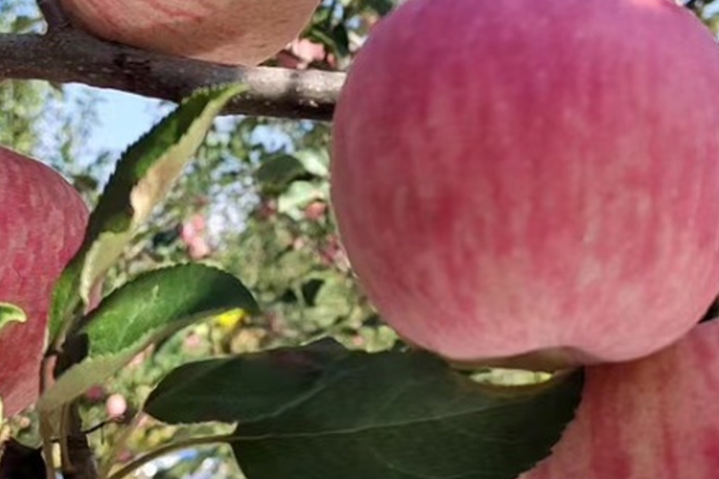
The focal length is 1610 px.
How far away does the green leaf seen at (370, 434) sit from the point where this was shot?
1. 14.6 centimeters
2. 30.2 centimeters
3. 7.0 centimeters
2
